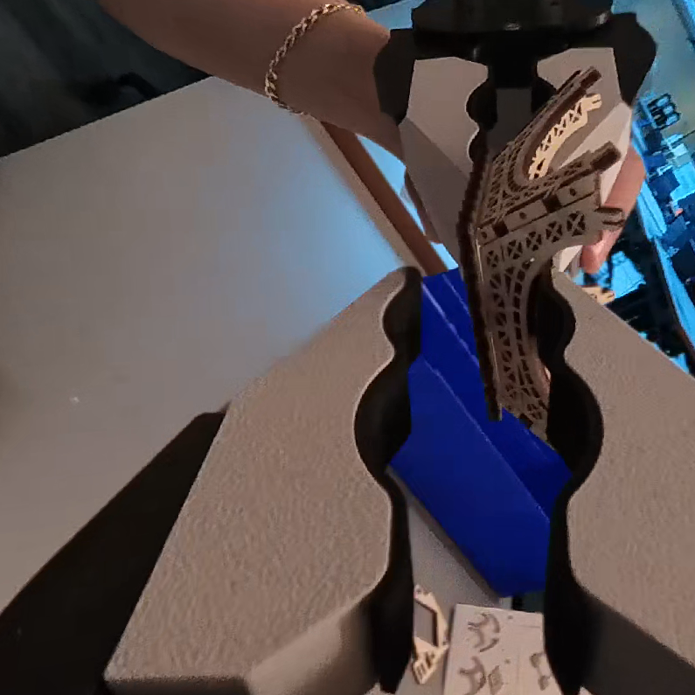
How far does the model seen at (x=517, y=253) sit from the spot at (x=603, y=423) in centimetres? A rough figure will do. About 5 cm.
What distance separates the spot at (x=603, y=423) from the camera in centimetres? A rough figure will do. About 9 cm.
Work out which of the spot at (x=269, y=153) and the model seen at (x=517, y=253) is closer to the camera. The model seen at (x=517, y=253).
